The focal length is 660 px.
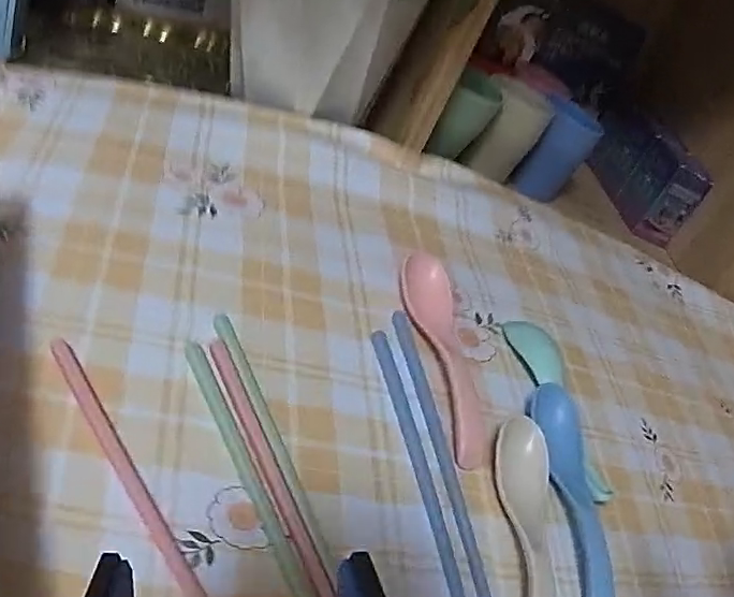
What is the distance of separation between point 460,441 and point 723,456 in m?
0.295

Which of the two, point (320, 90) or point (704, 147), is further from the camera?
point (704, 147)

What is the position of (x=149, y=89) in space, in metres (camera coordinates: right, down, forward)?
(-0.169, -0.176, 0.502)

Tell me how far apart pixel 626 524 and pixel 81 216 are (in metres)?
0.380

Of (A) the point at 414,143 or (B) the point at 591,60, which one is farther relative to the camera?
(B) the point at 591,60

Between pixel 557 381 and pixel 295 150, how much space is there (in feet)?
0.836

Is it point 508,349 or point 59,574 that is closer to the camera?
point 59,574

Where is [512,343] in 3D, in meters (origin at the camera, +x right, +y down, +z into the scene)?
(0.099, 0.028, 0.439)

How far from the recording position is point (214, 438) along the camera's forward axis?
291 mm

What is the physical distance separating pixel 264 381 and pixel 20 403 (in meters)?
0.122

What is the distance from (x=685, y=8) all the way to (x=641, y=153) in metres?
0.262

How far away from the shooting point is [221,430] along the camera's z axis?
0.297 m

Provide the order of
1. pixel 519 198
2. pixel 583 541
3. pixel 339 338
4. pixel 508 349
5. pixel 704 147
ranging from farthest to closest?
pixel 704 147 > pixel 519 198 > pixel 508 349 > pixel 339 338 > pixel 583 541

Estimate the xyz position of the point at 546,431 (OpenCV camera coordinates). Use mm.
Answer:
(107, 74, 374)

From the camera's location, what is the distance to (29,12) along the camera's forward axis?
58.5 centimetres

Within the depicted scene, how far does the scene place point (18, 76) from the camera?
0.454 m

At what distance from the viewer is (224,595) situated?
23.9cm

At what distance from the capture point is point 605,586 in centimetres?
30.8

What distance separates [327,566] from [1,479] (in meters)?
0.144

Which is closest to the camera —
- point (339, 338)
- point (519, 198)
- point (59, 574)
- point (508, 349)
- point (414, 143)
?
point (59, 574)

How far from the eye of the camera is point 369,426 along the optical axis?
338 millimetres

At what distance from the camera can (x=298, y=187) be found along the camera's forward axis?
1.565 feet

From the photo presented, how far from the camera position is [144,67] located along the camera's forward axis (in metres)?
0.591
